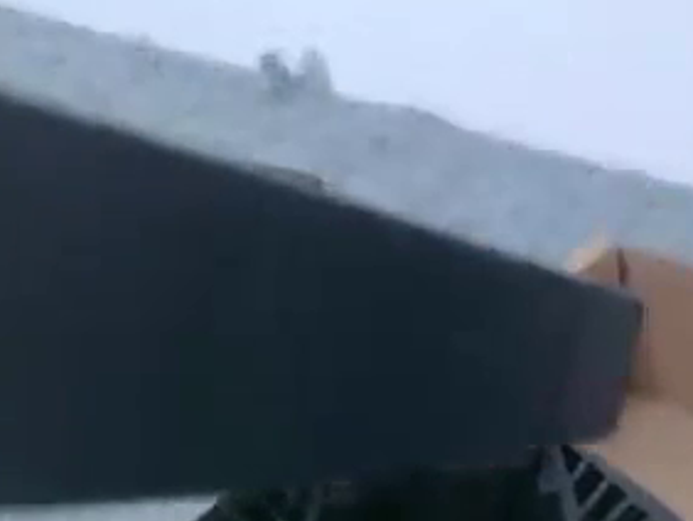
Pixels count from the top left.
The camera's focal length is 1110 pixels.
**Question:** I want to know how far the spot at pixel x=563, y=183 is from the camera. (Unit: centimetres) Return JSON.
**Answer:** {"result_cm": 42.3}

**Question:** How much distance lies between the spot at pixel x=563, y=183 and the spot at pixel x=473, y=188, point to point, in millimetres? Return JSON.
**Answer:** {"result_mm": 38}

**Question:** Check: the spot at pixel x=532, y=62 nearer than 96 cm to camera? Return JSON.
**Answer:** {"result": true}

